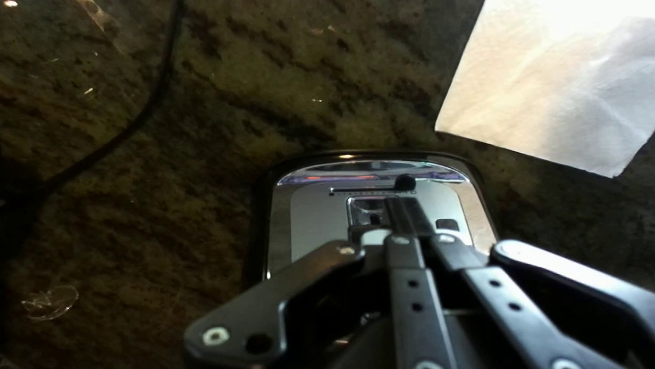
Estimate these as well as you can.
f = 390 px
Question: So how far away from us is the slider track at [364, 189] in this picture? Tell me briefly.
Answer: 10.0 in, roughly.

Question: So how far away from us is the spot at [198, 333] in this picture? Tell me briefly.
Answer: 3.4 in, roughly.

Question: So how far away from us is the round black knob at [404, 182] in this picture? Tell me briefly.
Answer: 9.9 in, roughly.

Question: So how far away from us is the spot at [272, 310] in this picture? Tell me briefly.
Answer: 3.7 in, roughly.

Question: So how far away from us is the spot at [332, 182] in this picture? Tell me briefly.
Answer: 10.1 in, roughly.

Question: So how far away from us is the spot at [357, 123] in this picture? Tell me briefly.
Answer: 11.5 in, roughly.

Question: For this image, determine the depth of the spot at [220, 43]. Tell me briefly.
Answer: It's roughly 10.4 in from the lens.

